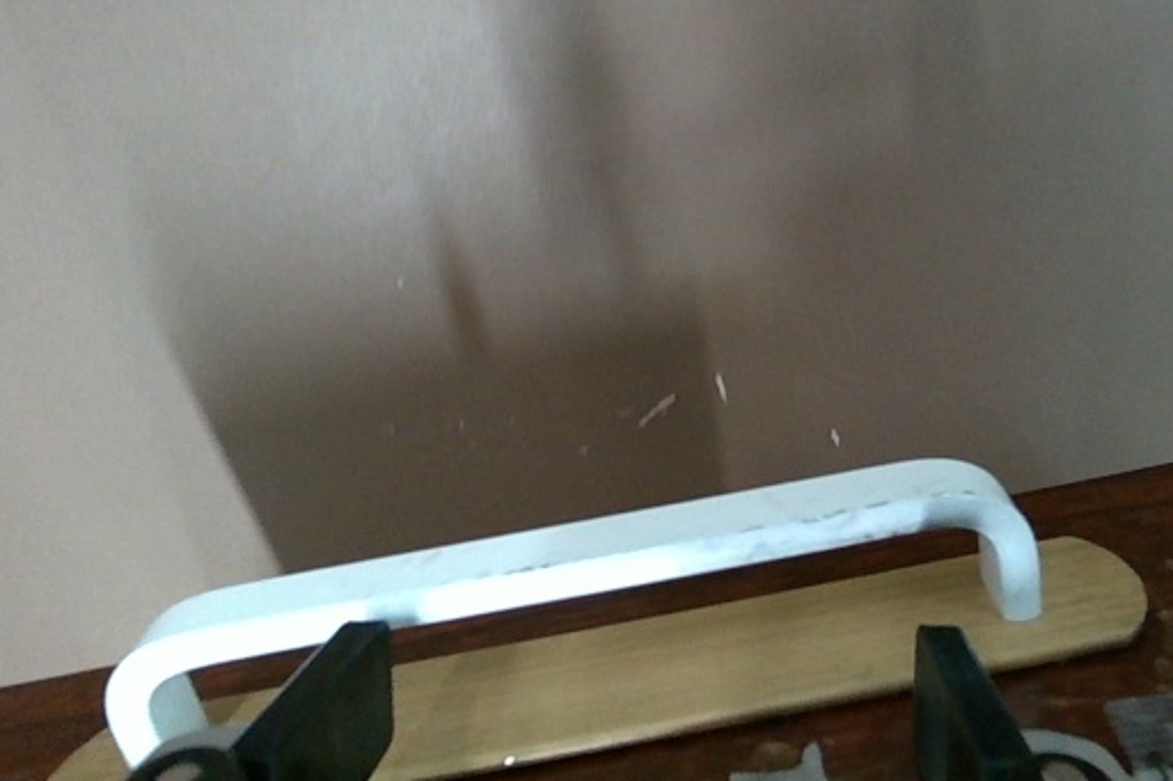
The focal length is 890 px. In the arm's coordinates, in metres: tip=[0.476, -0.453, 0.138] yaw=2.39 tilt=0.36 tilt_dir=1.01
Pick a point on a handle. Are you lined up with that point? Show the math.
Handle: at (592, 557)
Where the gripper would land: (646, 312)
Error right in the picture ≈ -0.012 m
Error up in the picture ≈ 0.015 m, after correcting for the viewing angle (in raw pixels, the point is below the landing spot)
Picture right, in the arm's axes = (cos(yaw), sin(yaw)) = (cos(2.39), sin(2.39)) = (-0.731, 0.683)
Picture up, in the arm's axes = (-sin(yaw), cos(yaw)) = (-0.683, -0.731)
Move = error right × picture right + error up × picture up = -0.012 × (-0.731, 0.683) + 0.015 × (-0.683, -0.731) = (-0.001, -0.019) m
Goal = tip + move = (0.476, -0.453) + (-0.001, -0.019) = (0.475, -0.472) m
Distance to move = √((-0.001)² + (-0.019)²) = 0.019 m
Lined up (within 0.02 m)? 0.019 < 0.02, so yes
